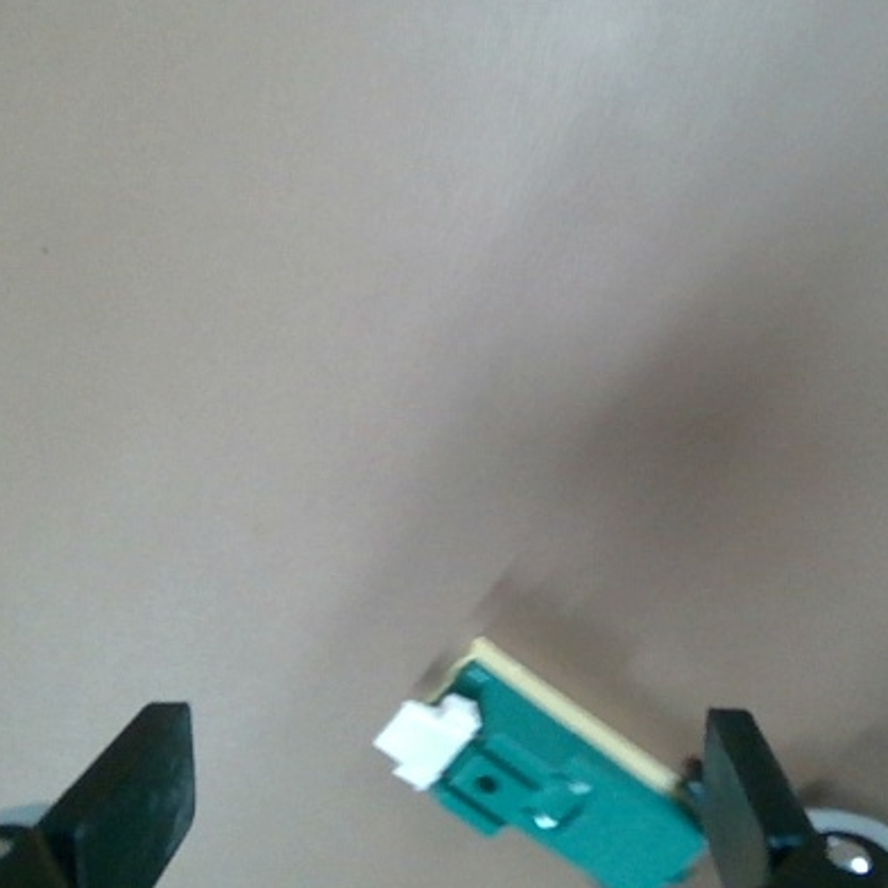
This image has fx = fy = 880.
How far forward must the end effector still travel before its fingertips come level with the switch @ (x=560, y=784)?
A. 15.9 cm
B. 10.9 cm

A.

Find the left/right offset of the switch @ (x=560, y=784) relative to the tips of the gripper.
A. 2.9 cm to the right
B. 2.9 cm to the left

A.

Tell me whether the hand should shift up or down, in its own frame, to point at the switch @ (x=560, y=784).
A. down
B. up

A.

